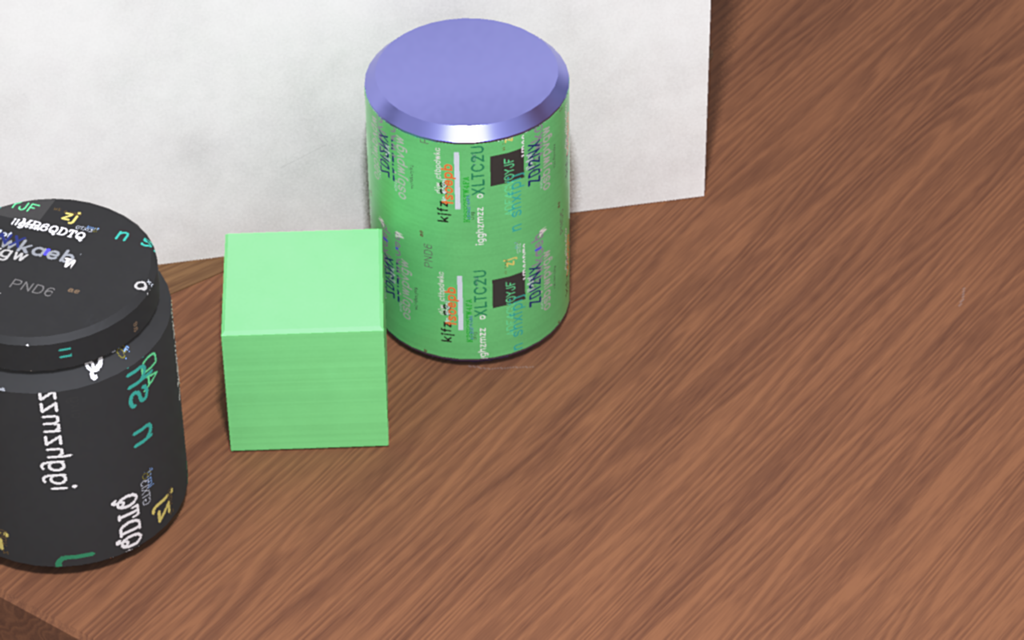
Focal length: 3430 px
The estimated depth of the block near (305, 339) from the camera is 1.21 m.
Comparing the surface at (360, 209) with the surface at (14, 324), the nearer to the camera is the surface at (14, 324).
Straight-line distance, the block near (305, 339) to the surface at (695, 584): 0.16 m.
